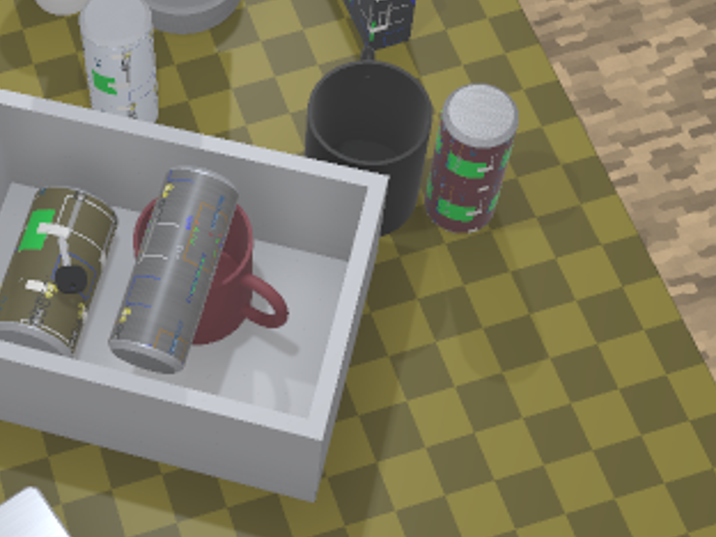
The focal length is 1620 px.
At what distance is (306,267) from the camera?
1.226 m

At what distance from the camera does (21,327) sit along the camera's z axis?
1118mm

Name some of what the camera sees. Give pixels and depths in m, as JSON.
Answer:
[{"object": "can", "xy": [37, 265], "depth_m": 1.139}]

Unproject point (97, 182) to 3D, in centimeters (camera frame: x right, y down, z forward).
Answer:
(-19.6, -6.4, 121.1)

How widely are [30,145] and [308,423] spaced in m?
0.314

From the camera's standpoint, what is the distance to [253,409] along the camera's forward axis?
3.433 feet

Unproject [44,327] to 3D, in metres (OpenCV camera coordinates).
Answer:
(-0.218, 0.042, 1.121)

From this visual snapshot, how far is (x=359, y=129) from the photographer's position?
1.264 m

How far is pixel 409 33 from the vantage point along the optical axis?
51.92 inches

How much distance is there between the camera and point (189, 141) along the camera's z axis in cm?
113.4

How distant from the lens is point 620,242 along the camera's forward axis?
1.257 meters

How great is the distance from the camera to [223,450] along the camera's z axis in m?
1.100
